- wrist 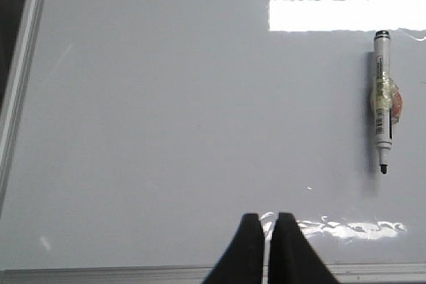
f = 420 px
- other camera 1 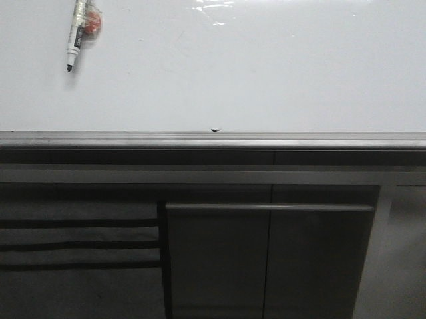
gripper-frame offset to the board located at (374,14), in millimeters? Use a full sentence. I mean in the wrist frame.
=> In the end effector's own frame, reaching the board located at (374,14) takes a move of 115 mm to the right, 26 mm up and 348 mm forward.
